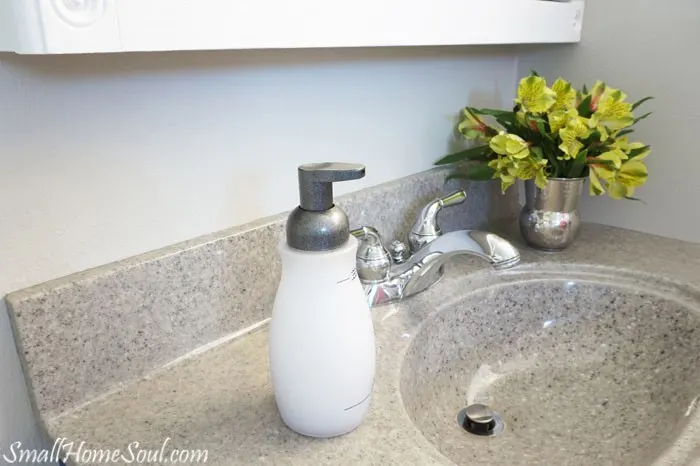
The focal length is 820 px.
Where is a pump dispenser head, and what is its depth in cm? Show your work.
Location: (320, 207)
Edge pixels: (308, 250), (333, 162)
Size in the image = √((333 - 308)² + (250 - 162)²) = 91 px
Real size ≈ 6.4 cm
Depth = focal length × real size / size in the image = 820 × 6.4 / 91 = 57.7 cm
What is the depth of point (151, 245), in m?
0.664
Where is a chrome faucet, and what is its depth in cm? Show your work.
Location: (422, 255)
Edge pixels: (358, 273), (504, 239)
Size in the image = √((504 - 358)² + (273 - 239)²) = 150 px
Real size ≈ 14.0 cm
Depth = focal length × real size / size in the image = 820 × 14.0 / 150 = 76.5 cm
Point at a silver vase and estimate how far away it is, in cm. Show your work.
Location: (551, 213)
Edge pixels: (538, 248), (565, 178)
Size in the image = √((565 - 538)² + (248 - 178)²) = 75 px
Real size ≈ 7.9 cm
Depth = focal length × real size / size in the image = 820 × 7.9 / 75 = 86.4 cm
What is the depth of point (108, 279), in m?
0.628
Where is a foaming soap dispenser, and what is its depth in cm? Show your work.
Location: (320, 313)
Edge pixels: (320, 163), (322, 435)
Size in the image = √((322 - 320)² + (435 - 163)²) = 272 px
Real size ≈ 19.0 cm
Depth = focal length × real size / size in the image = 820 × 19.0 / 272 = 57.3 cm
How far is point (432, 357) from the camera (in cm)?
75.0
